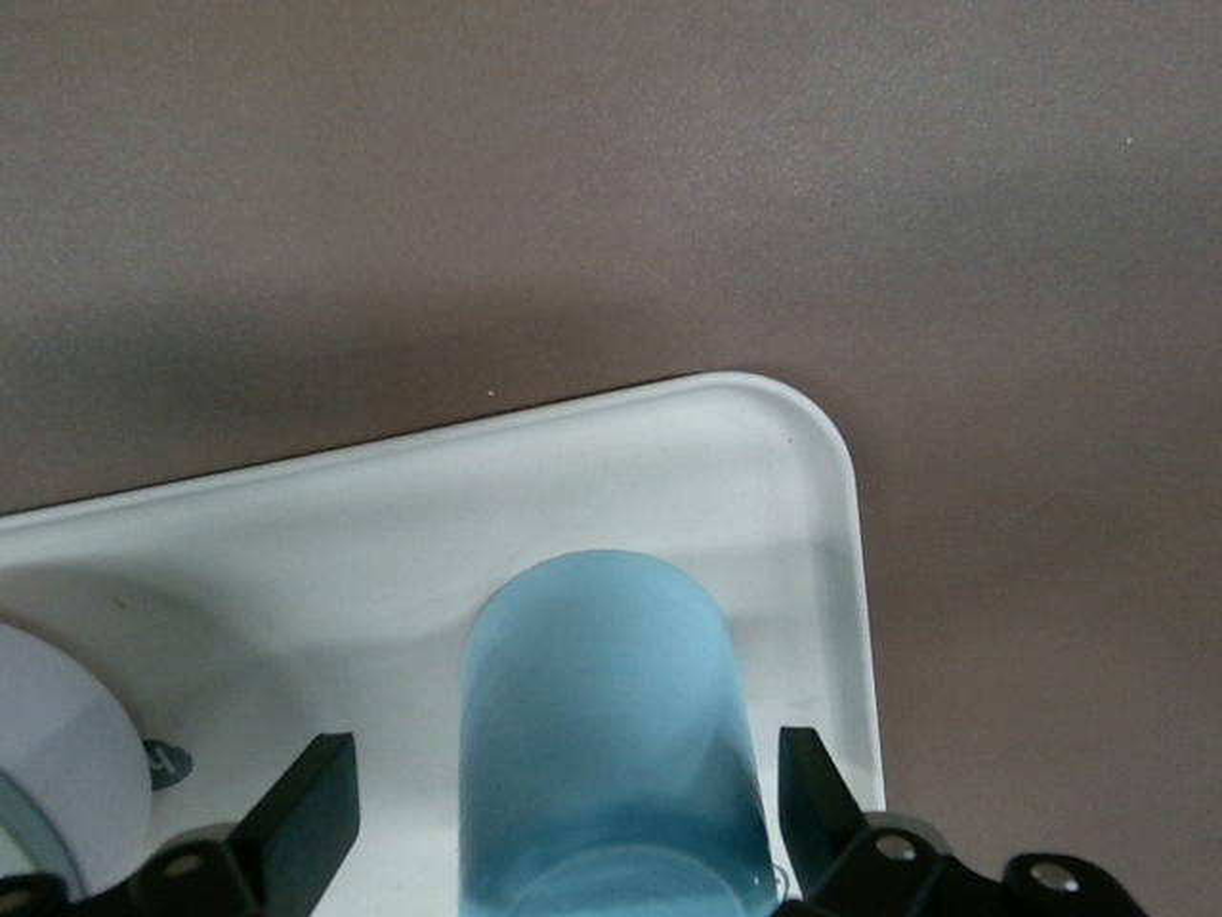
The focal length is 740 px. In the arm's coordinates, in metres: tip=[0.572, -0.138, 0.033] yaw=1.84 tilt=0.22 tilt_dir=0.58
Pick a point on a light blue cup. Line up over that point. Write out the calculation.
Light blue cup: at (608, 788)
Going straight down, the gripper lands at: (568, 649)
Error right in the picture ≈ 0.007 m
Error up in the picture ≈ 0.018 m (measured in the arm's xy plane; from this camera angle, the point appears below the landing spot)
Picture right, in the arm's axes = (cos(yaw), sin(yaw)) = (cos(1.84), sin(1.84)) = (-0.266, 0.964)
Picture up, in the arm's axes = (-sin(yaw), cos(yaw)) = (-0.964, -0.266)
Move = error right · picture right + error up · picture up = 0.007 · (-0.266, 0.964) + 0.018 · (-0.964, -0.266) = (-0.019, 0.002) m
Goal = tip + move = (0.572, -0.138) + (-0.019, 0.002) = (0.553, -0.136) m
Length of the move = √((-0.019)² + 0.002²) = 0.019 m
Lined up already (within 0.02 m)? 0.019 < 0.02, so yes
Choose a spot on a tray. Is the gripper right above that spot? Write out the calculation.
Tray: at (264, 606)
Going straight down, the gripper lands at: (568, 649)
Error right in the picture ≈ -0.079 m
Error up in the picture ≈ 0.019 m
Picture right, in the arm's axes = (cos(yaw), sin(yaw)) = (cos(1.84), sin(1.84)) = (-0.266, 0.964)
Picture up, in the arm's axes = (-sin(yaw), cos(yaw)) = (-0.964, -0.266)
Move = error right · picture right + error up · picture up = -0.079 · (-0.266, 0.964) + 0.019 · (-0.964, -0.266) = (0.003, -0.081) m
Goal = tip + move = (0.572, -0.138) + (0.003, -0.081) = (0.575, -0.219) m
Length of the move = √(0.003² + (-0.081)²) = 0.081 m
Lined up (within 0.02 m)? 0.081 ≥ 0.02, so no
